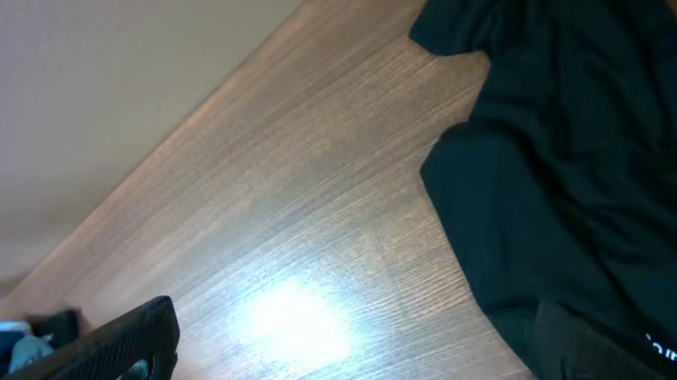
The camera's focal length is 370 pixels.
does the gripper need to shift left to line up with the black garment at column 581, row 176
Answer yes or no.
no
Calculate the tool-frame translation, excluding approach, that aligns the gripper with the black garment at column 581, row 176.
right: 15.6 cm / down: 3.7 cm
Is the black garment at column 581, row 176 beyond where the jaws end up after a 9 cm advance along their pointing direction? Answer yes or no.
yes
